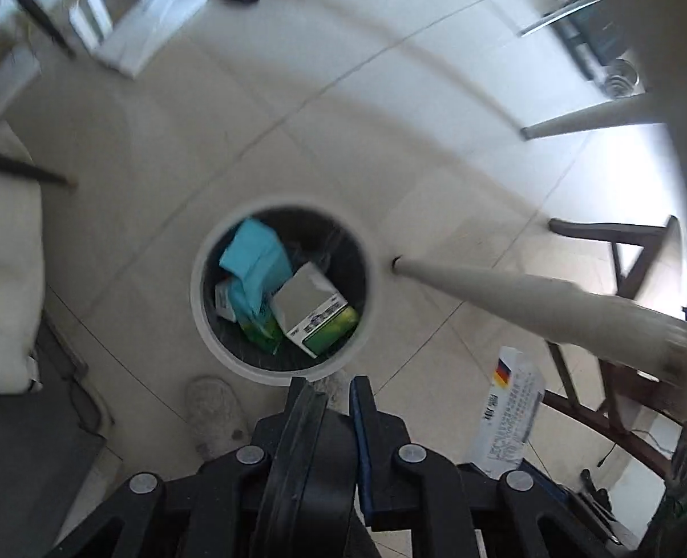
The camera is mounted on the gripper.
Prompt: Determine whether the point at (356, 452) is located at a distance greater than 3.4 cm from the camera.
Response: yep

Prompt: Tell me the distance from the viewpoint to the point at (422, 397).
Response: I'd estimate 86.1 cm.

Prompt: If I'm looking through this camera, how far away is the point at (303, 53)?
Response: About 66.4 cm from the camera.

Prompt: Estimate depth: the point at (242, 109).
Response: Approximately 64.2 cm.

